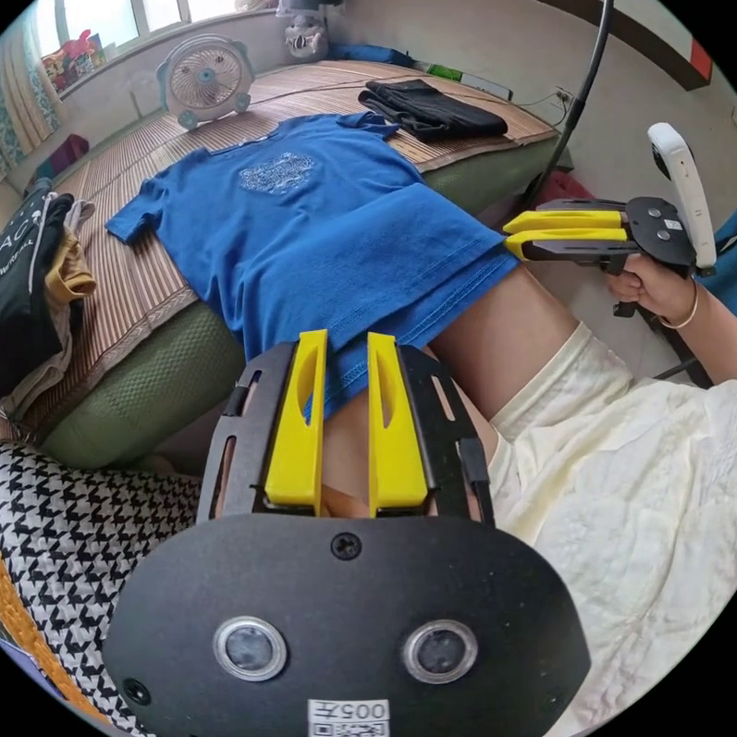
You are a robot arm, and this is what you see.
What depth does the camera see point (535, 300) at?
0.276 meters.
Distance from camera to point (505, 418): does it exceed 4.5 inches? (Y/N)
Y.
